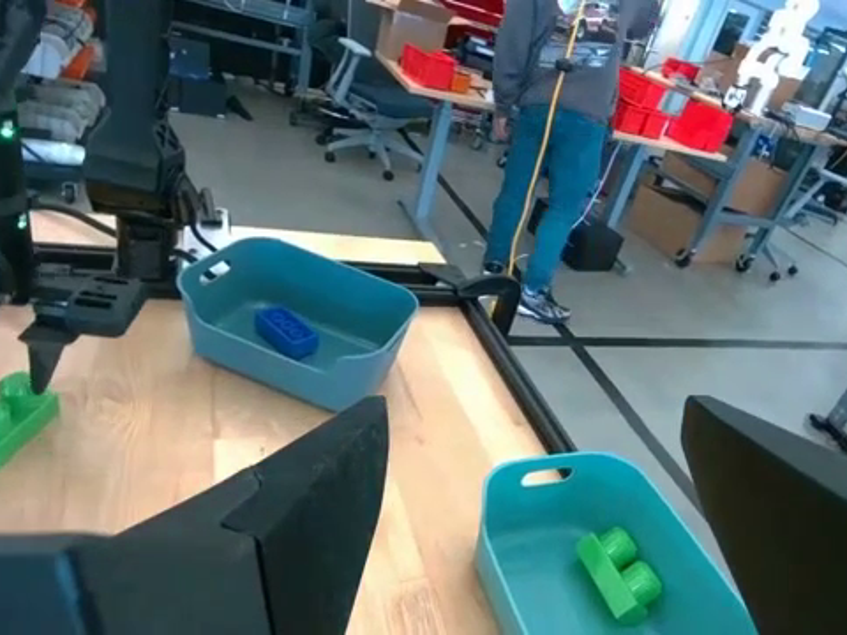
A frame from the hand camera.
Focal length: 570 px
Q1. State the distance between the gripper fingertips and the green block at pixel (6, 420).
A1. 17.4 in

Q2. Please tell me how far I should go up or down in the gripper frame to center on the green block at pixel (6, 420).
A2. 5.8 in down

